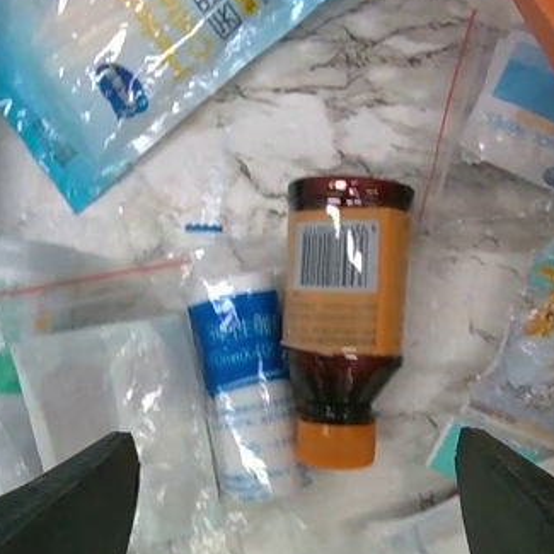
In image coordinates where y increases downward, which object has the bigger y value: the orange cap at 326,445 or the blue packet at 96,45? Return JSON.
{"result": "the orange cap"}
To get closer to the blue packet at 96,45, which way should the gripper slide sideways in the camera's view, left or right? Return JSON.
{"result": "left"}
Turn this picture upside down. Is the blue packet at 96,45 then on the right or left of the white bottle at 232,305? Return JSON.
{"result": "right"}
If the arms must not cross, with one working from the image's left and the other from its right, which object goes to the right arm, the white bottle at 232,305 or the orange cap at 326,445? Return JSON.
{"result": "the orange cap"}
